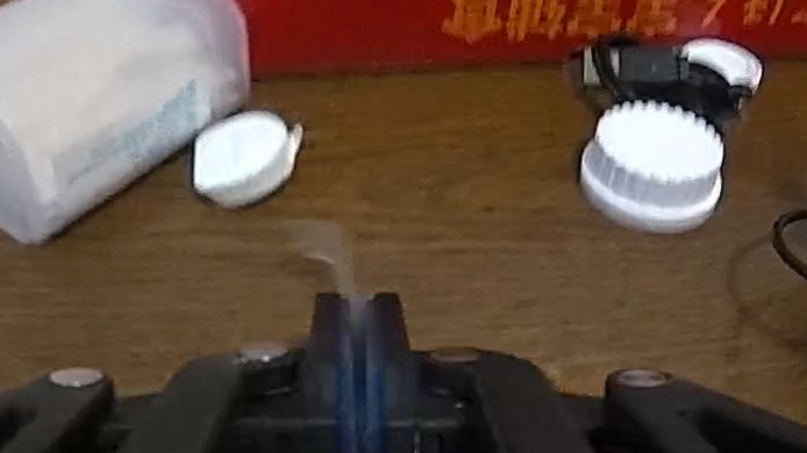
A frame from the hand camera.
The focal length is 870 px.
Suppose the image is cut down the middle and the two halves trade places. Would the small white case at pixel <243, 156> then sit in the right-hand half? yes
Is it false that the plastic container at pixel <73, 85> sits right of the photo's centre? yes
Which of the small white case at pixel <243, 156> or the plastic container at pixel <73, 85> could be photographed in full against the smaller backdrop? the small white case
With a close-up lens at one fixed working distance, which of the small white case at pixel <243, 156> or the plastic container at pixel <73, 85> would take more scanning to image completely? the plastic container
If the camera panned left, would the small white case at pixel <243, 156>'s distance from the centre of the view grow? no
